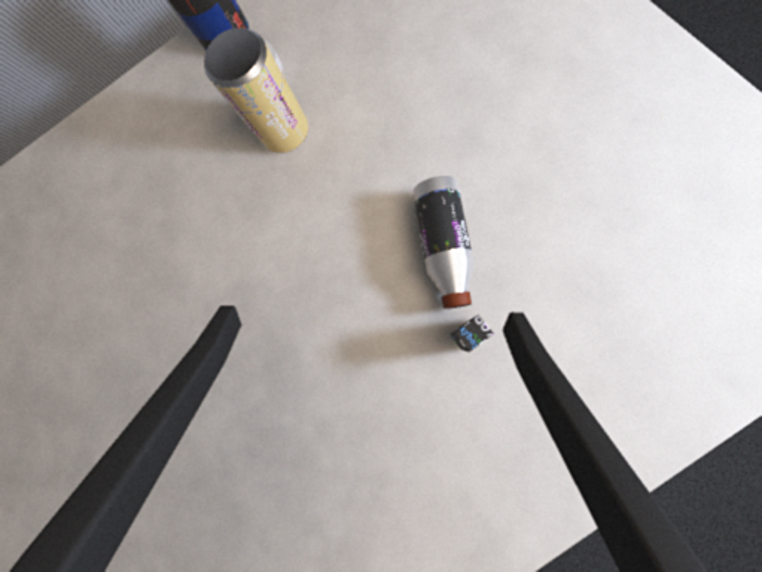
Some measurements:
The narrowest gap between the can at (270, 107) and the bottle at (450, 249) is 17cm.
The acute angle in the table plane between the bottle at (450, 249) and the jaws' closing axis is 80°.
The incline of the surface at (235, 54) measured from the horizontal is 0°.
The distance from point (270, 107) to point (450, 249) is 24cm.
